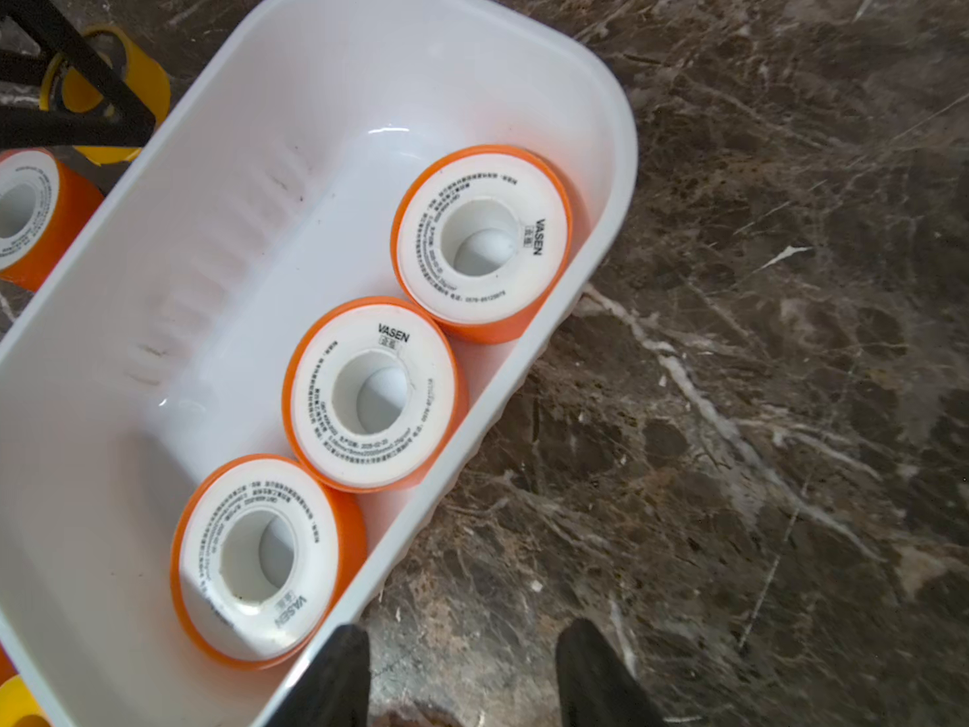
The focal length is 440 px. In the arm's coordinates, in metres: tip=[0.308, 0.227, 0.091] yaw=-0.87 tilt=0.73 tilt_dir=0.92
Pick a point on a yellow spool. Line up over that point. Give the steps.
Yellow spool: pixel (146, 78)
Where the gripper would land: (505, 586)
Error right in the image ≈ -0.159 m
Error up in the image ≈ 0.209 m
Image right, in the arm's axes = (cos(yaw), sin(yaw)) = (cos(-0.87), sin(-0.87)) = (0.645, -0.764)
Image up, in the arm's axes = (-sin(yaw), cos(yaw)) = (0.764, 0.645)
Move = error right * image right + error up * image up = -0.159 * (0.645, -0.764) + 0.209 * (0.764, 0.645) = (0.057, 0.256) m
Target = tip + move = (0.308, 0.227) + (0.057, 0.256) = (0.365, 0.483) m
Distance to move = sqrt(0.057^2 + 0.256^2) = 0.262 m
Lined up to begin with (within 0.02 m)? 0.262 >= 0.02, so no
